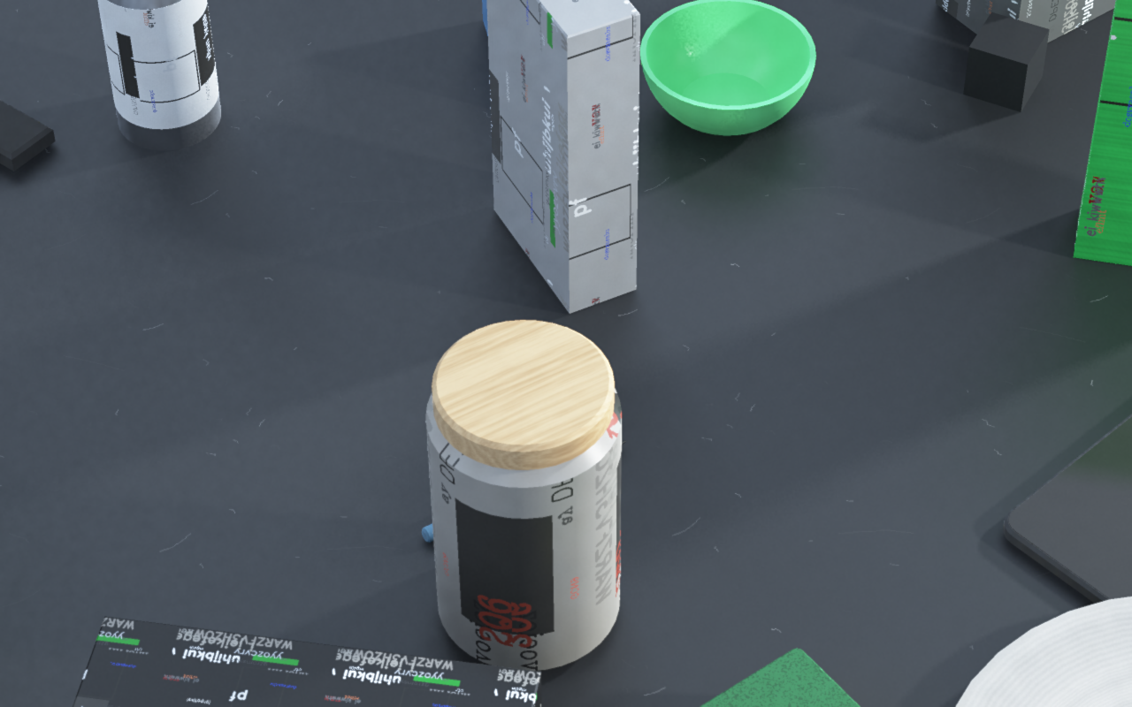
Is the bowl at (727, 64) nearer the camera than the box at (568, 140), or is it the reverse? the box
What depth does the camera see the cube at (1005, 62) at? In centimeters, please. 145cm
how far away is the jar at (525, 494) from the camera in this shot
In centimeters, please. 112cm
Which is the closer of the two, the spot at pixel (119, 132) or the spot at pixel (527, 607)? the spot at pixel (527, 607)
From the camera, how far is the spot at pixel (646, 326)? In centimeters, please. 136cm
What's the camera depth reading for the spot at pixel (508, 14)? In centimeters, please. 130cm
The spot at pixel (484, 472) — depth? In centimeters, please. 112cm
